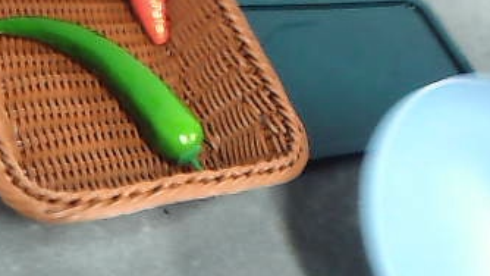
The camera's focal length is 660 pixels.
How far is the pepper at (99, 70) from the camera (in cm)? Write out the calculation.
True span ≈ 14.0 cm
Edges: (24, 16), (203, 145)
Span in the image = √((203 − 24)² + (145 − 16)²) = 221 px
Depth = focal length × true span / span in the image = 660 × 14.0 / 221 = 41.8 cm
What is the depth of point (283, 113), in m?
0.413
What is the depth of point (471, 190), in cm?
44.2
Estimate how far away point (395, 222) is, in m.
0.408
